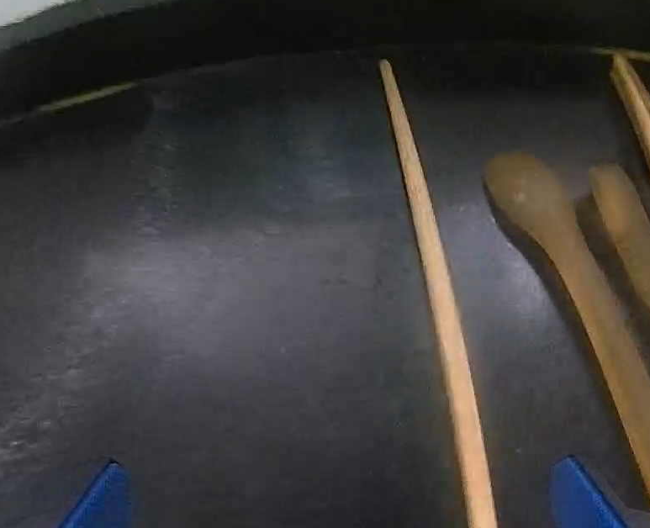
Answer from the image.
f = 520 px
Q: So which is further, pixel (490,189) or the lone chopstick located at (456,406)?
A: The more distant is pixel (490,189).
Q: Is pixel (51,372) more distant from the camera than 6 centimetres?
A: Yes
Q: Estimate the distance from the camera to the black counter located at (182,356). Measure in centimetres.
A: Estimated at 15.2 centimetres.
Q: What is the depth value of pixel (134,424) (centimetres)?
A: Around 14.4 centimetres.
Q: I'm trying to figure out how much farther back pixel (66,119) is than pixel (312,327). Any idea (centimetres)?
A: Pixel (66,119) sits 4.3 centimetres further back.
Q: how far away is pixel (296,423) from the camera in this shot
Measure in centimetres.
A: About 14.2 centimetres from the camera.
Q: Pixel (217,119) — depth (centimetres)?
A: Estimated at 18.7 centimetres.
